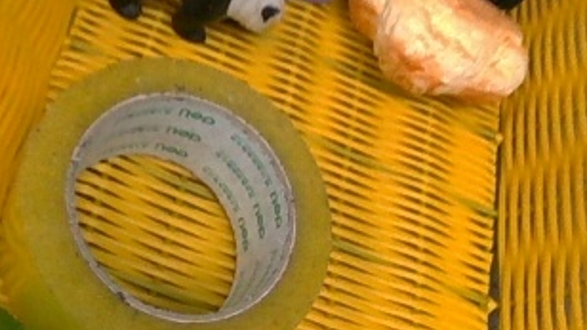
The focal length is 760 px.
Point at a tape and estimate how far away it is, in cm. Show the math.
Pixel: (178, 111)
Endpoints: (4, 277), (314, 163)
Apparent size = √((314 − 4)² + (277 − 163)²) = 330 px
Actual size ≈ 11.4 cm
Depth = focal length × actual size ÷ apparent size = 760 × 11.4 ÷ 330 = 26.3 cm
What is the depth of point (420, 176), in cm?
35.3
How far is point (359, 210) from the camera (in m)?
0.338
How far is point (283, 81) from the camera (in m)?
0.355
